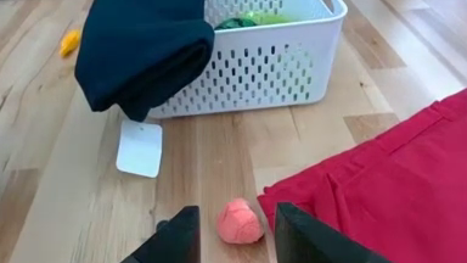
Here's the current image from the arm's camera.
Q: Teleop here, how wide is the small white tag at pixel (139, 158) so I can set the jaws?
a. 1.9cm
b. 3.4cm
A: b. 3.4cm
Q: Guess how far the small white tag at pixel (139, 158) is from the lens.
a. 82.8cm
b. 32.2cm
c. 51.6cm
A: b. 32.2cm
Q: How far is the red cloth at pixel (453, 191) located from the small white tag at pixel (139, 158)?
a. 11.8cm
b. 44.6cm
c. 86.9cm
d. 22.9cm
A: d. 22.9cm
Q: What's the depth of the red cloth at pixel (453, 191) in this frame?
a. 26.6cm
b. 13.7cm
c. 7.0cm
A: a. 26.6cm
